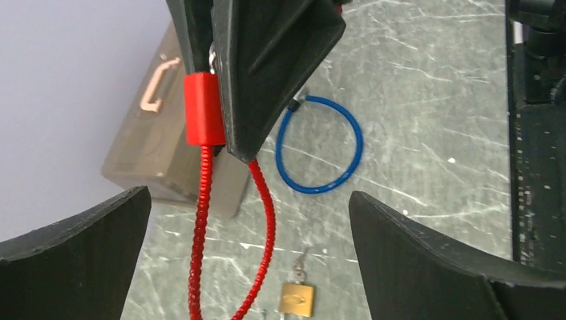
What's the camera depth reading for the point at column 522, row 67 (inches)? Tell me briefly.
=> Looks like 21.5 inches.
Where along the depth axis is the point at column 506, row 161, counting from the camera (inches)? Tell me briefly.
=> Somewhere near 20.0 inches.
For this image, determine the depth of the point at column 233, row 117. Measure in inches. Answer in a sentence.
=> It's roughly 5.6 inches from the lens.
